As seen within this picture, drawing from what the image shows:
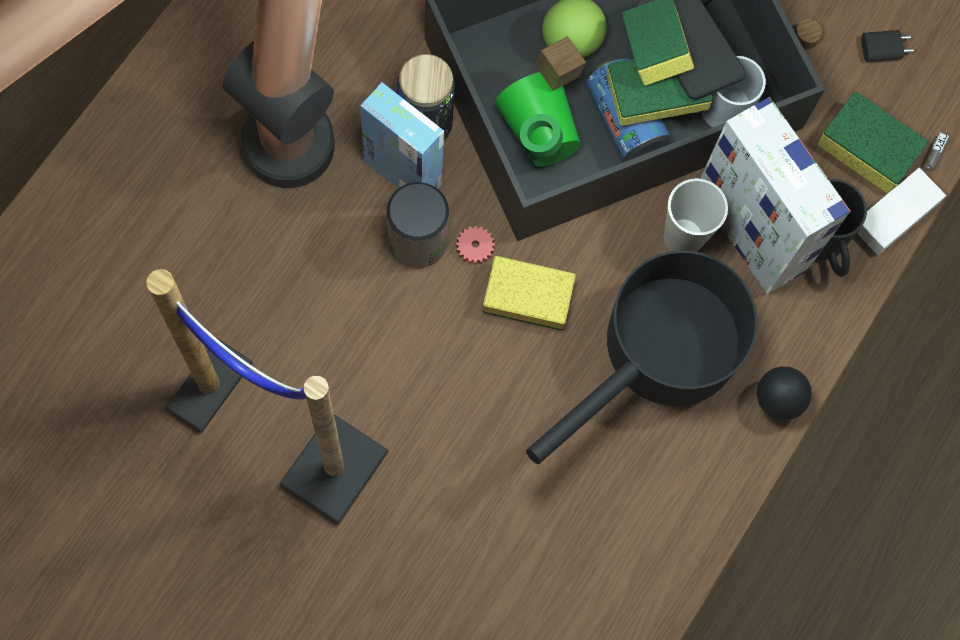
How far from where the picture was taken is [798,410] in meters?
1.941

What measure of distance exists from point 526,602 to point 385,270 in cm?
44.1

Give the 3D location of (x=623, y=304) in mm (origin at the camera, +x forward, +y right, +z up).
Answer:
(2018, 177, 19)

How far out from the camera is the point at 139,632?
1.885 meters

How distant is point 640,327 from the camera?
2.010 metres

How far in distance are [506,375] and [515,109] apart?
32.7cm

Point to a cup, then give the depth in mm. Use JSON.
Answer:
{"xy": [694, 214], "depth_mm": 2034}

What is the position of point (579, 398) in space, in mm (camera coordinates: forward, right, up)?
(1985, 121, -95)

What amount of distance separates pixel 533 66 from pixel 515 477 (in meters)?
0.537

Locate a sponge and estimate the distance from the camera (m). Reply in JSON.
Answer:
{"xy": [528, 293], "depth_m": 1.987}

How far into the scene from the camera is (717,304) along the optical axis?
202.3cm

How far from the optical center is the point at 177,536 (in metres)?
1.918

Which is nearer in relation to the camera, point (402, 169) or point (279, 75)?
point (279, 75)

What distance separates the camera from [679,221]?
205.2 cm

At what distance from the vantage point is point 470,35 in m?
2.115

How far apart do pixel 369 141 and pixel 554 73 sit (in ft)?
0.781

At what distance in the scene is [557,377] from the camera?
1.992 m

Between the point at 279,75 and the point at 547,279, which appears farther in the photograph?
the point at 547,279
